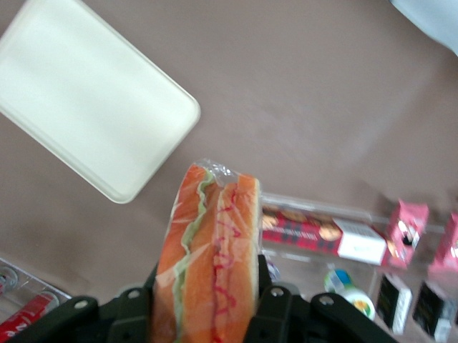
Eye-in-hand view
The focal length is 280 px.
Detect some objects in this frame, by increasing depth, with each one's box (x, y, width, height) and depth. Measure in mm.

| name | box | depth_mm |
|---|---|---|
| red plaid cookie box | [263, 207, 124, 58] | 456 |
| pink snack bag | [386, 200, 43, 69] | 499 |
| white plastic tray | [0, 0, 200, 203] | 538 |
| clear plastic bin | [263, 194, 195, 149] | 563 |
| clear plastic bin | [0, 258, 71, 64] | 597 |

